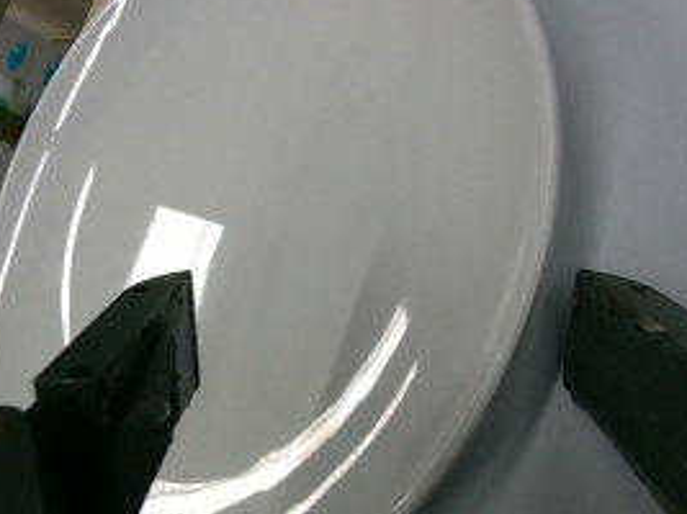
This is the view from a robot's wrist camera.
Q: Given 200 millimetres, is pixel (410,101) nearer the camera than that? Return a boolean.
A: True
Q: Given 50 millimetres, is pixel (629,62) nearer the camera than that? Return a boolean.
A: False
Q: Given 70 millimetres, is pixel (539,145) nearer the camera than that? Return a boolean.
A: False
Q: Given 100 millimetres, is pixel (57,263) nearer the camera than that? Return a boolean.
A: False
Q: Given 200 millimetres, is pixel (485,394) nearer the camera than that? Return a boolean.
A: True
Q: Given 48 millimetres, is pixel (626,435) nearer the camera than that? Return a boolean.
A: False
